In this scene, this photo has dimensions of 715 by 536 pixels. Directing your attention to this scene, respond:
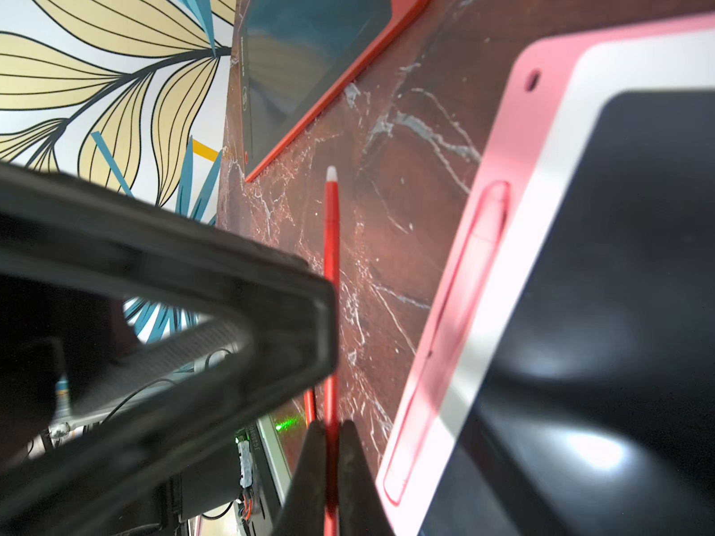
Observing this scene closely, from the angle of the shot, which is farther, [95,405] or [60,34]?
[60,34]

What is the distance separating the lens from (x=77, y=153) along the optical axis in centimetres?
33.5

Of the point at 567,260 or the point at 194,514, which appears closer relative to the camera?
the point at 567,260

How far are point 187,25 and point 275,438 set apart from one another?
1.415ft

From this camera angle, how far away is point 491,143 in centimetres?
9.0

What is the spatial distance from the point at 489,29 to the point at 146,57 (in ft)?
1.334

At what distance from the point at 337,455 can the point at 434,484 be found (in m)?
0.050

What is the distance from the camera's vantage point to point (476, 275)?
0.311ft

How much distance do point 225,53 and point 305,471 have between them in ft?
1.478

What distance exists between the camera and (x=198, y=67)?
14.17 inches

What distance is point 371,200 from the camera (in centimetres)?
14.0

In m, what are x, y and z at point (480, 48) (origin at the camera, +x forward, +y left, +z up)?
(0.096, -0.037, 0.063)

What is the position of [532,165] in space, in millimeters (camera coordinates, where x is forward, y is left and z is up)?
(82, -44, 24)

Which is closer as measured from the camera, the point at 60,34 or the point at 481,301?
the point at 481,301

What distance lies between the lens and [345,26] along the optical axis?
14.5cm

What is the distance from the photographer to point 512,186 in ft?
0.281

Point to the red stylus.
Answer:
[332,276]

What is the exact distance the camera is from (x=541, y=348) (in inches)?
3.23
